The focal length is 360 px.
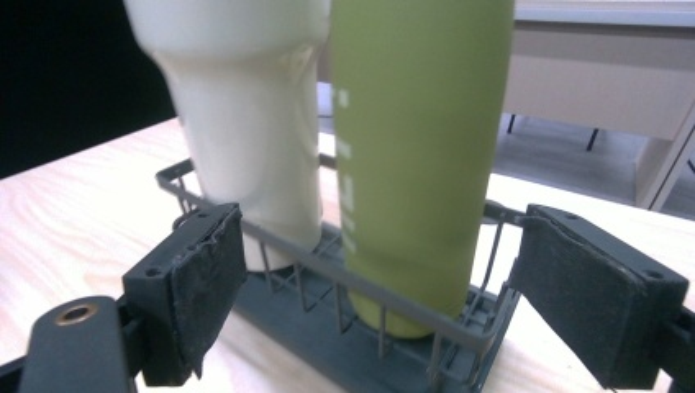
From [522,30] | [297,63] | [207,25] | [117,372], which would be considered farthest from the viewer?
[522,30]

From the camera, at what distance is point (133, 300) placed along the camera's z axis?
63 millimetres

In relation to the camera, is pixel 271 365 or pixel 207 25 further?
pixel 271 365

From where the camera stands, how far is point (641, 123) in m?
1.299

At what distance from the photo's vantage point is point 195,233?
80 mm

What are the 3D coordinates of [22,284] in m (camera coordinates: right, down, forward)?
(-0.280, 0.076, 0.306)

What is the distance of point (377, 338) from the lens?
0.222m

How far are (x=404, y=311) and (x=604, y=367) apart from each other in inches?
3.38

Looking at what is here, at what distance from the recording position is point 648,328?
0.064m

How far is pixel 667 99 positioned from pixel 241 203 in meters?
1.573

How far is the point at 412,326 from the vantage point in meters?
0.181

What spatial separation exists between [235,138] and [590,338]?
6.63 inches

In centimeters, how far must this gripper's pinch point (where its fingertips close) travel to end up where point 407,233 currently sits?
4.3

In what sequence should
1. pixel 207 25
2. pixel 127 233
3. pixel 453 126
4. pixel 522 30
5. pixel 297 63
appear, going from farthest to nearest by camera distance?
pixel 522 30 > pixel 127 233 > pixel 297 63 > pixel 207 25 > pixel 453 126

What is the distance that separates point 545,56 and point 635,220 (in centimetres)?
125.2

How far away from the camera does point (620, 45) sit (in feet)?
3.971

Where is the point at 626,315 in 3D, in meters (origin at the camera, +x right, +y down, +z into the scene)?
(0.051, 0.022, 0.064)

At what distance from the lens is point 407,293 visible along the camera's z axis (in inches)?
6.63

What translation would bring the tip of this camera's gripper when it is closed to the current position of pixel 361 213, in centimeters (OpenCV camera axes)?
(-0.2, 0.1, 4.5)

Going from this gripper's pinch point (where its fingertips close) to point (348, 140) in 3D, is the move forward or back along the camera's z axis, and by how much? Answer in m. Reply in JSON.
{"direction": "forward", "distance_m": 0.031}

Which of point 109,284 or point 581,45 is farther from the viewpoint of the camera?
point 581,45

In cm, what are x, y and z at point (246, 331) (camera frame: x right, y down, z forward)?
(-7.2, 9.8, 25.7)

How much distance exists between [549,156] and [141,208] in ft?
6.614

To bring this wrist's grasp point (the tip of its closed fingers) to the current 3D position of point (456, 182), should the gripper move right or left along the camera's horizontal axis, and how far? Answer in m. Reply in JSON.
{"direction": "right", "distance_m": 0.034}

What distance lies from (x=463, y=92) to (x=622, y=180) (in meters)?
2.001

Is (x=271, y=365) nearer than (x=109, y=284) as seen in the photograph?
Yes

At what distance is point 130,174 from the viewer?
45.9 centimetres
